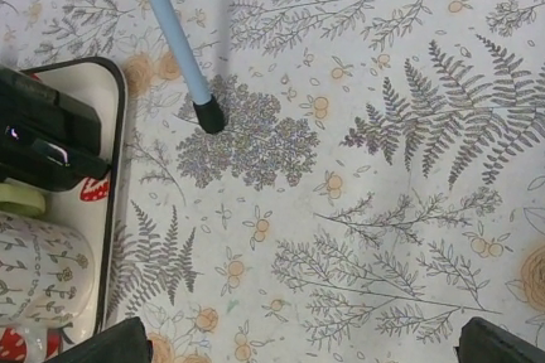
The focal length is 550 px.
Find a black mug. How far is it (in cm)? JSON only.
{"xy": [15, 130], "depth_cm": 39.1}
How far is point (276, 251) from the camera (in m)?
0.386
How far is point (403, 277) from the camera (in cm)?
34.7
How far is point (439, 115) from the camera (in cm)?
35.1
